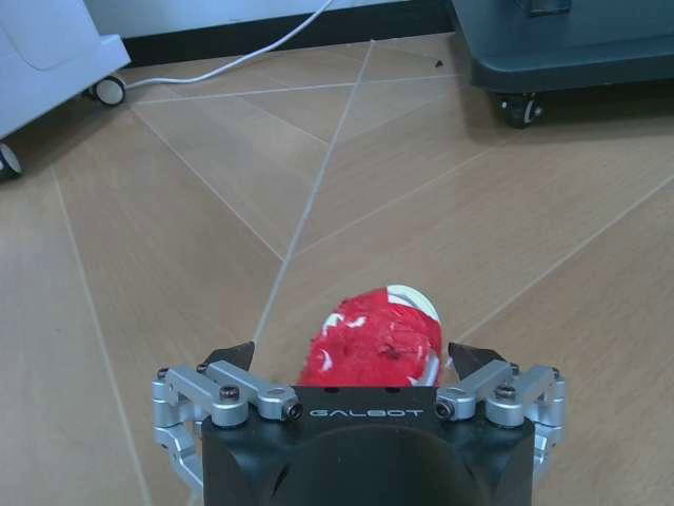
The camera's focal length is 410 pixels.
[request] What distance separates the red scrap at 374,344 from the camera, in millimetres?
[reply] 213
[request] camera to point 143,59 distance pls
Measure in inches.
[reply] 34.5
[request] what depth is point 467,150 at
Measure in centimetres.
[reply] 41.8
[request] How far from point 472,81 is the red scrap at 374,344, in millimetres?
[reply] 287
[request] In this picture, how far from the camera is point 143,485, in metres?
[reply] 0.209
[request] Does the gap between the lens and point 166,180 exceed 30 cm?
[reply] yes
